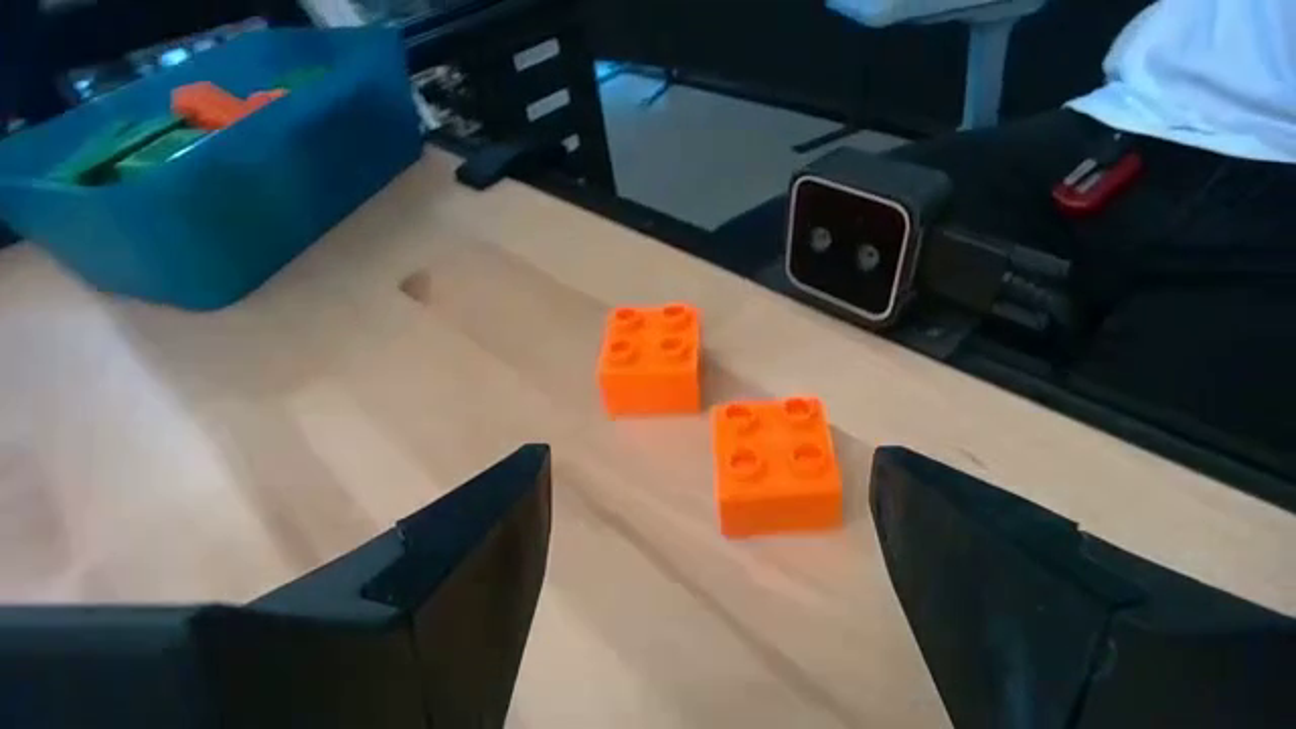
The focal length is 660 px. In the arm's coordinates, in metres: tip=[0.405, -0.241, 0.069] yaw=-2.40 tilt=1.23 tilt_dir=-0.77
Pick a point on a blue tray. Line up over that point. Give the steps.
Blue tray: at (203, 163)
Going straight down, the gripper lands at: (741, 676)
Gap right in the image ~ -0.199 m
Gap up in the image ~ 0.189 m
Image right, in the arm's axes = (cos(yaw), sin(yaw)) = (cos(-2.40), sin(-2.40)) = (-0.737, -0.675)
Image up, in the arm's axes = (-sin(yaw), cos(yaw)) = (0.675, -0.737)
Move = gap right * image right + gap up * image up = -0.199 * (-0.737, -0.675) + 0.189 * (0.675, -0.737) = (0.274, -0.005) m
Goal = tip + move = (0.405, -0.241) + (0.274, -0.005) = (0.679, -0.246) m
Distance to move = sqrt(0.274**2 + (-0.005)**2) = 0.274 m
Lined up already (within 0.02 m)? 0.274 >= 0.02, so no
